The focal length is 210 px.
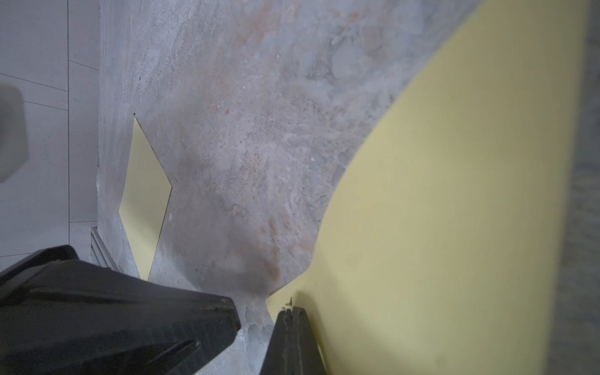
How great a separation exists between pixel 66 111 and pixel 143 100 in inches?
16.17

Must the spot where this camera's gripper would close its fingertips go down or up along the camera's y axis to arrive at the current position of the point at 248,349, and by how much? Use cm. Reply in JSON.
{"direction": "down", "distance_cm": 3.3}

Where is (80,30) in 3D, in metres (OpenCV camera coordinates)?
(-0.470, -0.352, 0.471)

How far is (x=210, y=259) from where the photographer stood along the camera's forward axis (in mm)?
153

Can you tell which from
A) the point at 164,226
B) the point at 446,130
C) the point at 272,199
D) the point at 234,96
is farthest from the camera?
the point at 164,226

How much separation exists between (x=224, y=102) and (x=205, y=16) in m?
0.07

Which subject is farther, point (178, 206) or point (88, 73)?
point (88, 73)

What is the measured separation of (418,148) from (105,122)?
0.54 meters

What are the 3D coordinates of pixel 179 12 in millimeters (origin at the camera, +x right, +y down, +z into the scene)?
(-96, -151, 182)

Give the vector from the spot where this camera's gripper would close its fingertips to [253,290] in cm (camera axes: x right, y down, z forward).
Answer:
(-2.2, -0.1, 2.7)

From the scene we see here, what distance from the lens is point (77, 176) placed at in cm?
50.4

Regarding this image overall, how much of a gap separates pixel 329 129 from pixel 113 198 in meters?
0.42

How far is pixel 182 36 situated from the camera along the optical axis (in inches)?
7.05

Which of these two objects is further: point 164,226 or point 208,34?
point 164,226

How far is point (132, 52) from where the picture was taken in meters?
0.28

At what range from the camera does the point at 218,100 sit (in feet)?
0.47

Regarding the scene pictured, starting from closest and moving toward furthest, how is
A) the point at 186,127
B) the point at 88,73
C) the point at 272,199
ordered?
the point at 272,199, the point at 186,127, the point at 88,73

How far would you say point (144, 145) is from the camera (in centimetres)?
25.0

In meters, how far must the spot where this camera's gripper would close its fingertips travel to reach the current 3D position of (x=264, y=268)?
0.03

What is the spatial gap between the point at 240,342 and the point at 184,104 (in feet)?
0.57

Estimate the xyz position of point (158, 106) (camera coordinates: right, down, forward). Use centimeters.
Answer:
(-13.7, -8.9, 21.8)

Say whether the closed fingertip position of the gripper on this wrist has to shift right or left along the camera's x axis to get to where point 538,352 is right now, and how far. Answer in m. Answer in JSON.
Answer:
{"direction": "right", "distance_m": 0.057}

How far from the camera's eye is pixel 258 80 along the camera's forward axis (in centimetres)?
11.7

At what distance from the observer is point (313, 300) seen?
0.09 metres

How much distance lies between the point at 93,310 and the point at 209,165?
0.10 metres

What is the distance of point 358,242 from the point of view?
0.08m

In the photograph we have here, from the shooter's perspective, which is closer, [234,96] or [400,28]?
[400,28]
